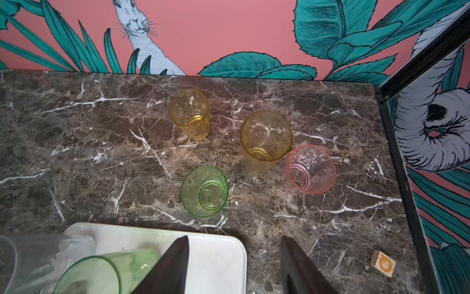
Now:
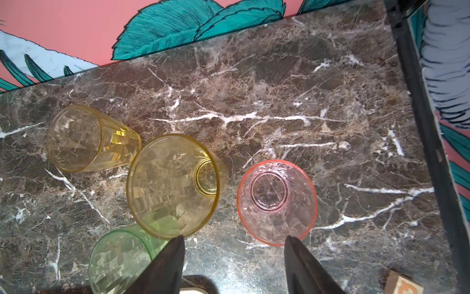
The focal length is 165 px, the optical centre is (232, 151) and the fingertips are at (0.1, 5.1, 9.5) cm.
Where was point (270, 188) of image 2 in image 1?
[296, 177]
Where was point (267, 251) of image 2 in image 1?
[288, 220]
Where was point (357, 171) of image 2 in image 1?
[354, 179]
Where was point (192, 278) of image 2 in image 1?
[228, 231]
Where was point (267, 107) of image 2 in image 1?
[299, 126]
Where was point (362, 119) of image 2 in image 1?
[358, 148]
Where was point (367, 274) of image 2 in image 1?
[358, 250]
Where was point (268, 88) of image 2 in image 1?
[301, 116]
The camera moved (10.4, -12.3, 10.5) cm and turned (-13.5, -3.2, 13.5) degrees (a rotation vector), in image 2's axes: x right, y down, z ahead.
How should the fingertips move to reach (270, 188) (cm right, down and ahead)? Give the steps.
Match in image 1: (296, 177)
Lens distortion: small
With the camera's turn undone = (296, 177) rotated by (13.5, 3.2, -13.5) degrees = (307, 121)
Disparity in y = 121 - 188 = -67 px
Pixels from centre = 121 - 151 = -30 px
Depth = (focal length · move down - pixels from centre · move ahead) / disparity = (165 · (-12.3) - (-30) · 10.5) / (-67) = (-2029.5 - (-315)) / (-67) = -1714.5 / (-67) = 25.6 cm
Right of the camera ≈ 5.9 cm
Down from the camera ≈ 5.4 cm
Offset = (right, down, depth) - fingertips = (5.9, 5.4, 25.6) - (0.1, 5.1, 9.5) = (5.8, 0.3, 16.1) cm
Is that point where the fingertips would close? no
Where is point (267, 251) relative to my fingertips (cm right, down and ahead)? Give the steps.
Match in image 1: (288, 220)
Lens distortion: small
With the camera's turn undone = (288, 220) rotated by (13.5, 3.2, -13.5) degrees = (305, 164)
Disparity in y = 164 - 251 = -87 px
Pixels from centre = 164 - 151 = 13 px
Depth = (focal length · move down - pixels from centre · move ahead) / disparity = (165 · (-12.3) - 13 · 10.5) / (-87) = (-2029.5 - 136.5) / (-87) = -2166 / (-87) = 24.9 cm
Right of the camera ≈ 5.2 cm
Down from the camera ≈ 14.0 cm
Offset = (right, down, depth) - fingertips = (5.2, 14.0, 24.9) - (0.1, 5.1, 9.5) = (5.1, 8.9, 15.4) cm
Is that point where the fingertips would close? no
